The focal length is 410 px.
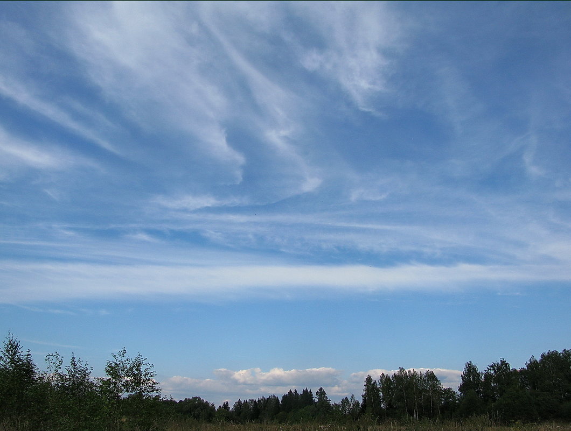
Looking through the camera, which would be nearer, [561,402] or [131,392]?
[131,392]

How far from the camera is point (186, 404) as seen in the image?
71938 mm

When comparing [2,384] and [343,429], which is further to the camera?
[343,429]

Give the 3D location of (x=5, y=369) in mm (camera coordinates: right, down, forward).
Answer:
(-16867, 9286, 24922)

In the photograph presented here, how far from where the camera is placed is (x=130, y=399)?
810 inches

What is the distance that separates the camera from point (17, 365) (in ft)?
83.1

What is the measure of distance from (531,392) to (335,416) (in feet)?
199

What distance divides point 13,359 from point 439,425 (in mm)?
28712

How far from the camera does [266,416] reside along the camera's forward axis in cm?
4006

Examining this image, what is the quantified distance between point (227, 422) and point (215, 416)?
295cm

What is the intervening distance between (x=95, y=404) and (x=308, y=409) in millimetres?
62848

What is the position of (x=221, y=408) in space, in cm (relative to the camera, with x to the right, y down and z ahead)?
(-728, 2198, 4712)

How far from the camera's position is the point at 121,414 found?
792 inches

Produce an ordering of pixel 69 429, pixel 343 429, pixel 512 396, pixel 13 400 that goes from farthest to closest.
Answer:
pixel 512 396 > pixel 343 429 > pixel 13 400 > pixel 69 429

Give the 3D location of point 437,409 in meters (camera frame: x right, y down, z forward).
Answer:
(29.42, 37.49, 79.94)

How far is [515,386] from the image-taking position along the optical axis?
239 ft

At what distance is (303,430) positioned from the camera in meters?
28.9

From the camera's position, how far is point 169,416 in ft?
78.1

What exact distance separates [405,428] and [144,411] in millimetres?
17769

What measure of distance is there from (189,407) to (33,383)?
162 feet

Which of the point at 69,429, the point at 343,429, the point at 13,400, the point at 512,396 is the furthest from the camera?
the point at 512,396

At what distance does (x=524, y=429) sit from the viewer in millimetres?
28391

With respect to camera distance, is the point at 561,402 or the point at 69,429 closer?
the point at 69,429
